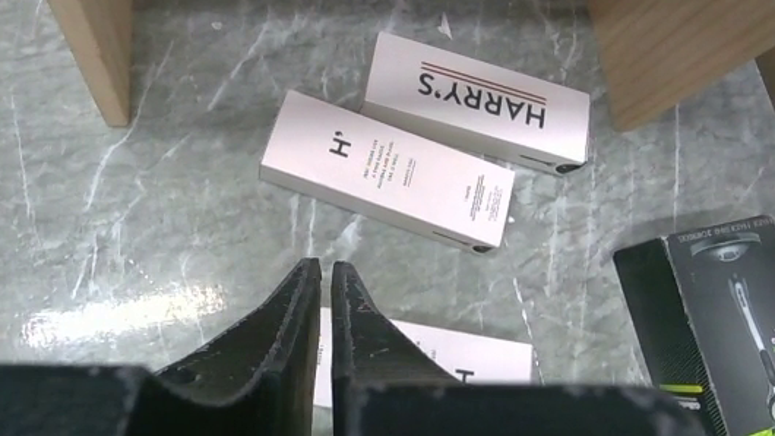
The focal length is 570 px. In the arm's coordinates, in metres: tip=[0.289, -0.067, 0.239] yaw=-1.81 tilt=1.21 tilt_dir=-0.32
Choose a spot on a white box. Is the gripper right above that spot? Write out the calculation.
White box: at (332, 154)
Going straight down, the gripper lands at: (265, 345)
Offset right in the image ≈ 0.034 m
Offset up in the image ≈ 0.118 m
Image right, in the arm's axes = (cos(yaw), sin(yaw)) = (cos(-1.81), sin(-1.81)) = (-0.237, -0.972)
Image up, in the arm's axes = (-sin(yaw), cos(yaw)) = (0.972, -0.237)
Move = offset right × image right + offset up × image up = 0.034 × (-0.237, -0.972) + 0.118 × (0.972, -0.237) = (0.107, -0.061) m
New position = tip + move = (0.289, -0.067) + (0.107, -0.061) = (0.396, -0.128) m
Length of the move = √(0.107² + (-0.061)²) = 0.123 m
Lined up (within 0.02 m)? 0.123 ≥ 0.02, so no
